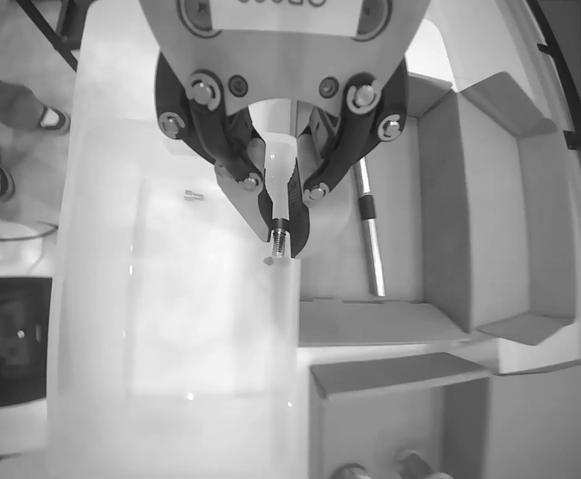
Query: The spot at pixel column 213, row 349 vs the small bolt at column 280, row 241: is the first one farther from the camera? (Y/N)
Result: Y.
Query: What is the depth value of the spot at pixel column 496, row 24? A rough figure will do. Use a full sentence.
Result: Seen from the camera, the spot at pixel column 496, row 24 lies at a depth of 1.40 meters.
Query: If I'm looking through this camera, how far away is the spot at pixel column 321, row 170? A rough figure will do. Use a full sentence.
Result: Measured from the camera, the spot at pixel column 321, row 170 is 0.09 meters away.
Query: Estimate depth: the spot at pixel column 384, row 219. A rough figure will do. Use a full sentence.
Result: The range from the camera to the spot at pixel column 384, row 219 is 0.32 meters.
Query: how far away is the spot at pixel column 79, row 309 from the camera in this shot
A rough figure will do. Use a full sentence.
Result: The camera's distance to the spot at pixel column 79, row 309 comes out to 0.24 meters.
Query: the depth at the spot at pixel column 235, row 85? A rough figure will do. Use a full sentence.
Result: Seen from the camera, the spot at pixel column 235, row 85 lies at a depth of 0.06 meters.
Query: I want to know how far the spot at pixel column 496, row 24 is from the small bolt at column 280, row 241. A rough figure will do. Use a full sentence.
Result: The real-world distance between the spot at pixel column 496, row 24 and the small bolt at column 280, row 241 is approximately 2.55 meters.
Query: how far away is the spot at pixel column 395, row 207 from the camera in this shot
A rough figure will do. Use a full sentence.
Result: Measured from the camera, the spot at pixel column 395, row 207 is 0.33 meters away.
